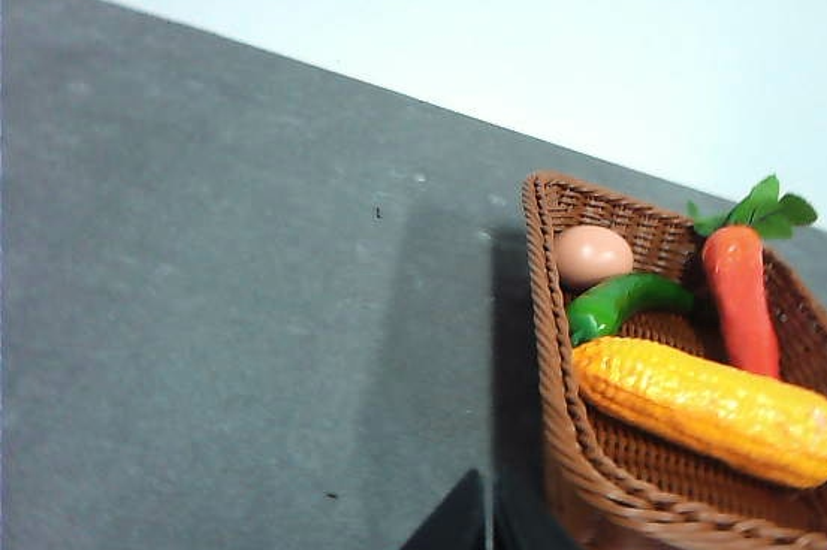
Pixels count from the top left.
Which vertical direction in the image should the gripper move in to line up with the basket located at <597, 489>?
down
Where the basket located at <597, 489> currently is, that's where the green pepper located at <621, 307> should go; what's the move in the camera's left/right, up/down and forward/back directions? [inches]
1.6 left, 2.5 down, 6.6 back
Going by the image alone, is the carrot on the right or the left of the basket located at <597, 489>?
right
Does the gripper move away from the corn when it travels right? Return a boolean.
False
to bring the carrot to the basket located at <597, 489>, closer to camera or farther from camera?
closer
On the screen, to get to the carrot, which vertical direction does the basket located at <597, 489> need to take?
up
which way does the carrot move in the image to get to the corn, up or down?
down
